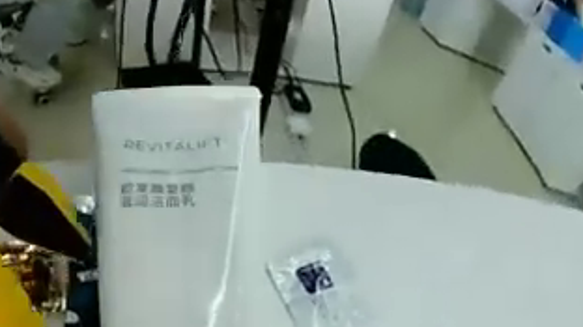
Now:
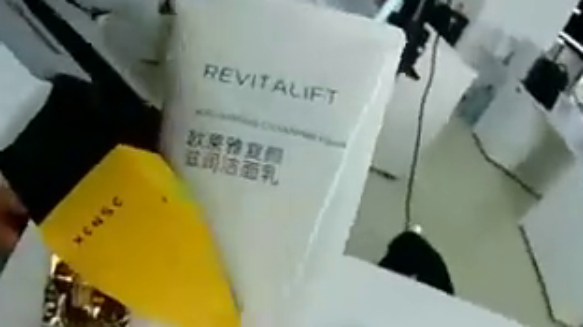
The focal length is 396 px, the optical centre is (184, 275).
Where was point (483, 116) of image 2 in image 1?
[426, 7]
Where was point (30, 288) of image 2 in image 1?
out of view
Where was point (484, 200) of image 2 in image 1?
[448, 88]
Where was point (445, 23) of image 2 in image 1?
out of view
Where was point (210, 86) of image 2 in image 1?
moved
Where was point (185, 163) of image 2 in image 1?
moved
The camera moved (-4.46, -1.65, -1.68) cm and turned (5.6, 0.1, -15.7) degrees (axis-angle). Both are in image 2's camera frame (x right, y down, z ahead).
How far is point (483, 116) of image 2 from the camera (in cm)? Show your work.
In image 1: (426, 7)
Lens distortion: too large to triangulate
Estimated depth ≈ 249.5 cm
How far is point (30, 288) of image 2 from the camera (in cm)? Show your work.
In image 1: out of view, so can't triangulate
Estimated depth ≈ 26.4 cm
